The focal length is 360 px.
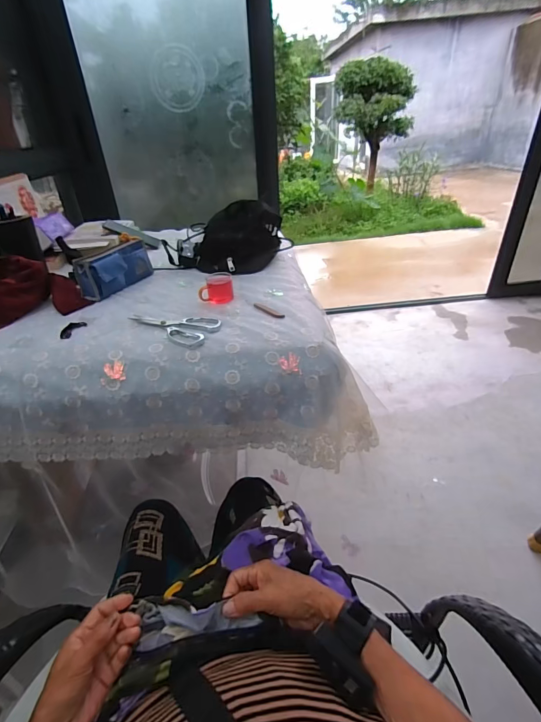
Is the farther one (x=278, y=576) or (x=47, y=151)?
(x=47, y=151)

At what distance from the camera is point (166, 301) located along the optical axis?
2.504ft

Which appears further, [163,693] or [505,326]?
[505,326]

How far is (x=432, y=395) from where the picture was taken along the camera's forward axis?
1614 millimetres

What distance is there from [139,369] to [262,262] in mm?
486

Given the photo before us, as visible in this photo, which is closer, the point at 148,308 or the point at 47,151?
the point at 148,308

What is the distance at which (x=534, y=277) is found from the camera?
2.320 meters

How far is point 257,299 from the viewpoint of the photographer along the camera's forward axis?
2.471ft

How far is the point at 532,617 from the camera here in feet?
2.980

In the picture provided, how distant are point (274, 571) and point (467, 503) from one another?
3.226 ft

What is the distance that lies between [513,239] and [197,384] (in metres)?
2.308

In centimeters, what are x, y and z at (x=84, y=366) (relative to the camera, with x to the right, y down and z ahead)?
(-30.9, 0.9, 58.5)

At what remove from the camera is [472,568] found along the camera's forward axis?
1.002 m

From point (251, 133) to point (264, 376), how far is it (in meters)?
1.752

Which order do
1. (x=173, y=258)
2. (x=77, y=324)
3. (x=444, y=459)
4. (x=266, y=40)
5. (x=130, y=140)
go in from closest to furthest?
(x=77, y=324), (x=173, y=258), (x=444, y=459), (x=266, y=40), (x=130, y=140)

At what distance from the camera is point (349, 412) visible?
66.5cm

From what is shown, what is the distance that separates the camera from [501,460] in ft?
4.290

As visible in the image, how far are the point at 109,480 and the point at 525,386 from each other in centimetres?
172.7

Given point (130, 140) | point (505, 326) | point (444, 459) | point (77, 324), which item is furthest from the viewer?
point (505, 326)

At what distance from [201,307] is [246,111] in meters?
1.566

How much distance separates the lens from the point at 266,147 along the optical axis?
1860 mm

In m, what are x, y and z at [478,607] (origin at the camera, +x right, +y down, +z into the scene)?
(0.233, 0.278, 0.417)

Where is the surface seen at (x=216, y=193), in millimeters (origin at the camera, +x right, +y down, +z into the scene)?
(-320, -970, 2097)
